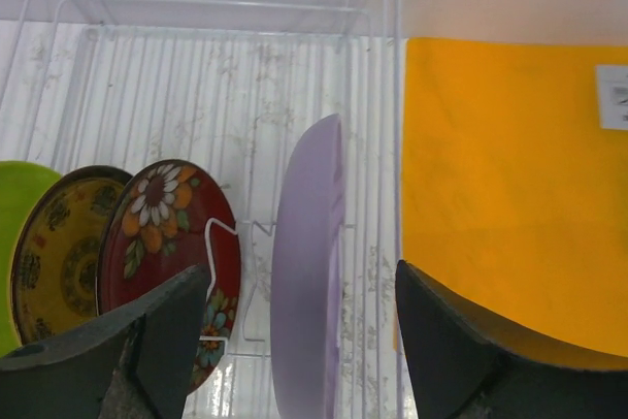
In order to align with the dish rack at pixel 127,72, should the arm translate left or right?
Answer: Left
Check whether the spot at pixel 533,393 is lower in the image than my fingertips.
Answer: Yes
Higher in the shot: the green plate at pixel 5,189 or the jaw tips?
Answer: The green plate at pixel 5,189
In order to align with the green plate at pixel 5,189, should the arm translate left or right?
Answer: Left
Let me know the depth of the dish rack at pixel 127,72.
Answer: 40.4 centimeters
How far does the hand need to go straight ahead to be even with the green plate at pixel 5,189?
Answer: 10.6 centimeters
